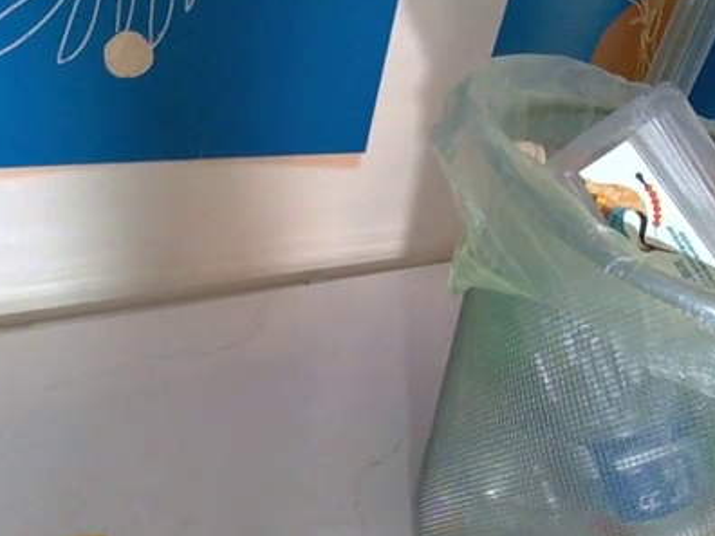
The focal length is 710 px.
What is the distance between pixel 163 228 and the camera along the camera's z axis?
641mm

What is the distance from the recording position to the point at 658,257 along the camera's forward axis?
27.3cm

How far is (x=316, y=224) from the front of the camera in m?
0.725

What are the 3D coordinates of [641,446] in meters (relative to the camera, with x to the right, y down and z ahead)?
(0.131, 0.082, 0.314)

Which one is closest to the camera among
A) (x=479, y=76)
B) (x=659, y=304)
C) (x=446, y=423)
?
(x=659, y=304)

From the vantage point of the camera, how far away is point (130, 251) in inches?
25.15

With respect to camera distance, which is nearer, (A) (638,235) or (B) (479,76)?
(A) (638,235)

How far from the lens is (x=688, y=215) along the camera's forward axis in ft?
0.923

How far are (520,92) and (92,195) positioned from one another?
1.178ft

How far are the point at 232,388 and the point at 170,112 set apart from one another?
22.7cm

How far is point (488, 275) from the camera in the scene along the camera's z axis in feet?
1.129

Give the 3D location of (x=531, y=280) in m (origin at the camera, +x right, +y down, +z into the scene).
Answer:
(0.078, 0.006, 0.313)

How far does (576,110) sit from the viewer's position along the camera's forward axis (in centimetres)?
45.4

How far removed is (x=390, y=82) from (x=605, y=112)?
257mm

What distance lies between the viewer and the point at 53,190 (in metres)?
0.575

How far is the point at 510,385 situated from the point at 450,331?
346 mm

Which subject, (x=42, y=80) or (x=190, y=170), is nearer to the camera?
(x=42, y=80)

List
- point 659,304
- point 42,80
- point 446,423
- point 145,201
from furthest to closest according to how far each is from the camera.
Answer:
1. point 145,201
2. point 42,80
3. point 446,423
4. point 659,304

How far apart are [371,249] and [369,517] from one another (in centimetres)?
34.9

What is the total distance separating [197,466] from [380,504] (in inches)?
5.20

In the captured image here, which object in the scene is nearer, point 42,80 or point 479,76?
point 479,76

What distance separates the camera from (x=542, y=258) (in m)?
0.301

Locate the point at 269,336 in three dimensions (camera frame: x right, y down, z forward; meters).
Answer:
(-0.078, 0.062, 0.643)
